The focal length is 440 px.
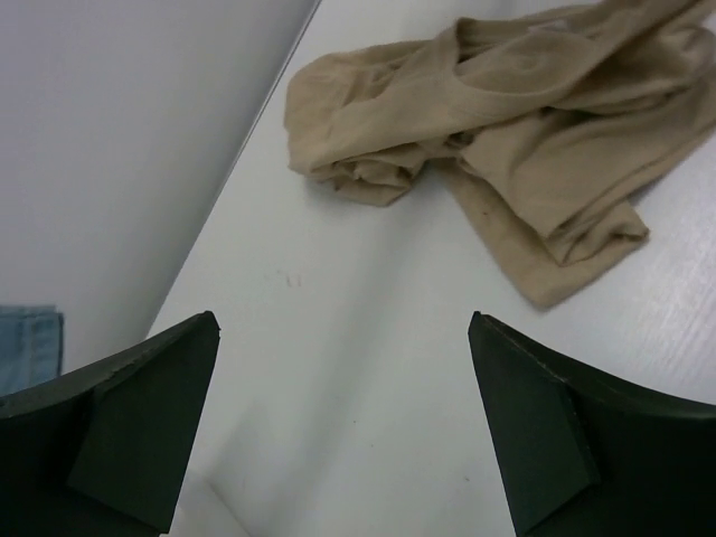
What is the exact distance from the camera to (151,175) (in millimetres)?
614

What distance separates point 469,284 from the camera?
0.352 meters

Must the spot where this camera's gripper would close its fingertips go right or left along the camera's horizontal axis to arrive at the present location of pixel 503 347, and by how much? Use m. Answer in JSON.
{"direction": "right", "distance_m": 0.044}

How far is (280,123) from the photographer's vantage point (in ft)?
1.853

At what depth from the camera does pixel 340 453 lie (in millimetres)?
379

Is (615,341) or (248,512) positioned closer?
(615,341)

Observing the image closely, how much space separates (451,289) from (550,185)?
0.363 ft

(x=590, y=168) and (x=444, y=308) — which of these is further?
(x=444, y=308)

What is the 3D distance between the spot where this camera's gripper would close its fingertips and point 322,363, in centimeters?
27.9

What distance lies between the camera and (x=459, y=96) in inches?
12.66

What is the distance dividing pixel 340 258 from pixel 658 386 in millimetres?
280

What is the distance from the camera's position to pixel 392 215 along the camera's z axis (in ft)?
1.368

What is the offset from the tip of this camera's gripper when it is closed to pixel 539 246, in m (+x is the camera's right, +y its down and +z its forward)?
(0.137, -0.035, 0.171)

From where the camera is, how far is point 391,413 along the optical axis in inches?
14.22

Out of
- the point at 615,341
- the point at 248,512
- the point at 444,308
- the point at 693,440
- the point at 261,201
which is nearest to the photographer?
the point at 693,440

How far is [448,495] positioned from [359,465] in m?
0.081

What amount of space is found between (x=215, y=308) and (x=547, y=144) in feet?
1.347

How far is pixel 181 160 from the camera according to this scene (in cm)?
63.4

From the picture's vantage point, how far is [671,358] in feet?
0.858

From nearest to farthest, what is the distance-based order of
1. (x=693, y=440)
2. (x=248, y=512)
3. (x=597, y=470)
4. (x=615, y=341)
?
(x=693, y=440), (x=597, y=470), (x=615, y=341), (x=248, y=512)

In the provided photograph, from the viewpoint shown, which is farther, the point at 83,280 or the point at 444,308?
the point at 83,280

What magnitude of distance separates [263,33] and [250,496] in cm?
61.8

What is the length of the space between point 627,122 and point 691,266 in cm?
10.6

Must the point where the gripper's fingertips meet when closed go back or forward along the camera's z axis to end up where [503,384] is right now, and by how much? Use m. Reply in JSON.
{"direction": "back", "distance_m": 0.034}

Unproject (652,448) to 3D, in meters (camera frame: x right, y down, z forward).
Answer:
(0.038, 0.023, 0.057)

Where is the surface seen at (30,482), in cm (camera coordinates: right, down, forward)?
(-5.1, 3.3, 6.6)

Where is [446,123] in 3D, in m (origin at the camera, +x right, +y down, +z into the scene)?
(0.065, -0.111, 0.334)
